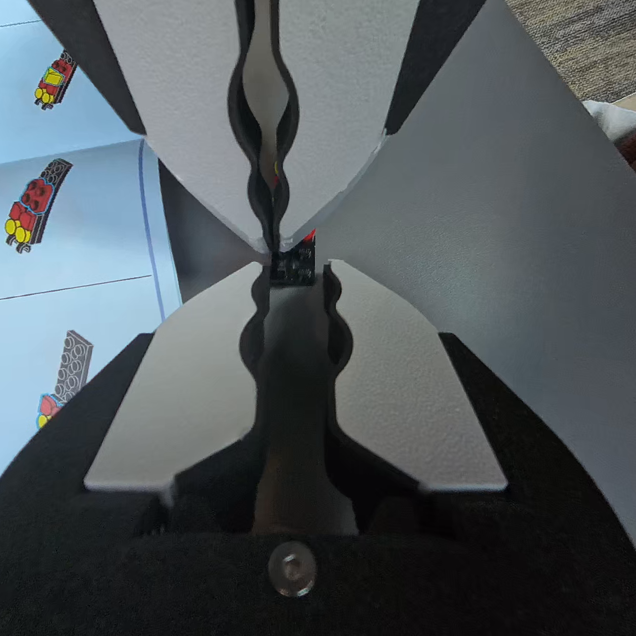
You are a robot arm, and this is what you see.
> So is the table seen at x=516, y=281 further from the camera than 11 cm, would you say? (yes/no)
yes
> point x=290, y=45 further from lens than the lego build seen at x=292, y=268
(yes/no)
no
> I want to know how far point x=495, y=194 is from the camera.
Roughly 16.0 cm from the viewpoint.
